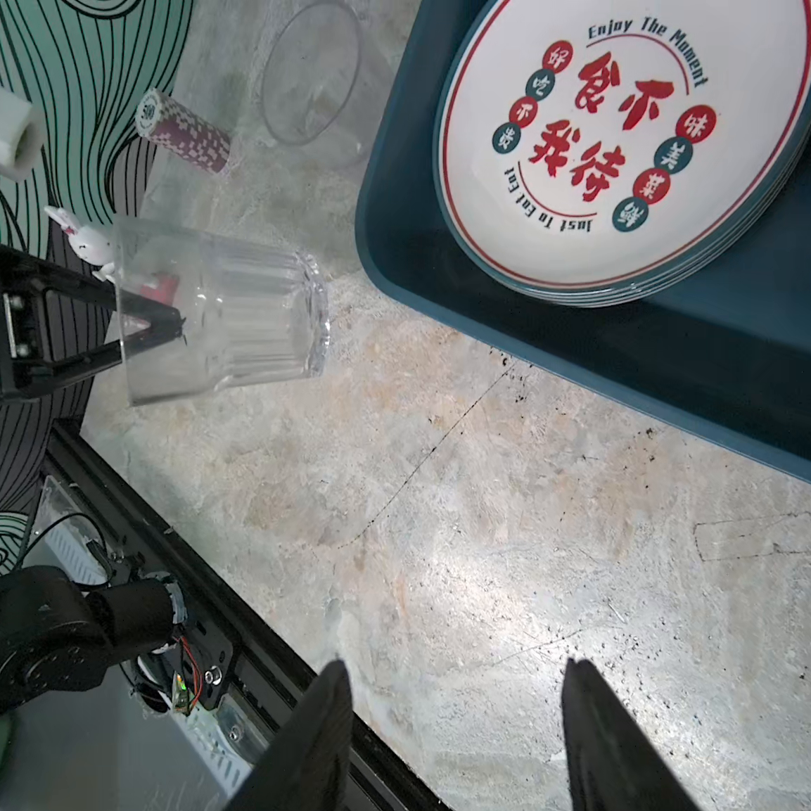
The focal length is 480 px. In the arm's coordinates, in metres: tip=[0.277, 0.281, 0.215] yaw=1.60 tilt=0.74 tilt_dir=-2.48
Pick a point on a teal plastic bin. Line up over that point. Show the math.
Teal plastic bin: pixel (783, 409)
Where the gripper would land: (450, 686)
Gap right in the image ≈ 0.082 m
Gap up in the image ≈ 0.068 m
Image right, in the arm's axes = (cos(yaw), sin(yaw)) = (cos(1.60), sin(1.60)) = (-0.029, 1.000)
Image up, in the arm's axes = (-sin(yaw), cos(yaw)) = (-1.000, -0.029)
Move = gap right × image right + gap up × image up = 0.082 × (-0.029, 1.000) + 0.068 × (-1.000, -0.029) = (-0.070, 0.080) m
Goal = tip + move = (0.277, 0.281) + (-0.070, 0.080) = (0.207, 0.361) m
Length of the move = √((-0.070)² + 0.080²) = 0.106 m
Lined up before moving (within 0.02 m)? 0.106 ≥ 0.02, so no
